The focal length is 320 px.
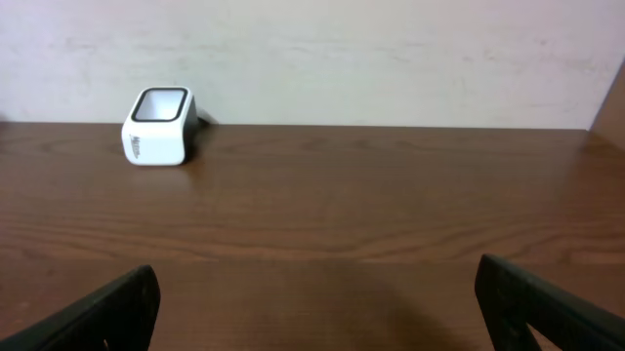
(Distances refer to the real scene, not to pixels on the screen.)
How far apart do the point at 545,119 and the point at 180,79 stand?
68.9 cm

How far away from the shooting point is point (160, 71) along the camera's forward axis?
0.561m

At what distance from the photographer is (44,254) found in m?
0.322

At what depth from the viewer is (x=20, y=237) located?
34.4cm

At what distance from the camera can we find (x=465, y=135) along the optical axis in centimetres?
58.2

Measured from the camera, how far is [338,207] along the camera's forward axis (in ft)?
1.291

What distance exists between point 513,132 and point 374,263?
0.460 metres

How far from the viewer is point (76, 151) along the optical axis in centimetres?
51.1

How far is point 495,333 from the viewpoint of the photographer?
8.7 centimetres

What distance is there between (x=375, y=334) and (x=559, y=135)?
1.866 feet

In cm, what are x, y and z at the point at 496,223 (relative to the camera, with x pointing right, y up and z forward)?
(21.9, -5.8, 36.8)

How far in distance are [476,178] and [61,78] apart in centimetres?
72.2

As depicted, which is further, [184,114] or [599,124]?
[599,124]

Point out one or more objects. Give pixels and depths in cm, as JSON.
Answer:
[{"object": "scanner", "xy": [159, 126], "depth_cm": 44.6}]

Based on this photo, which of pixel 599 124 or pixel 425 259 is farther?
pixel 599 124

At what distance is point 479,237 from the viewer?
34.9cm

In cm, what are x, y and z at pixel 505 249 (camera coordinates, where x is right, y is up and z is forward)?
(20.8, -8.0, 33.5)

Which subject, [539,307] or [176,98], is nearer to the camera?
[539,307]
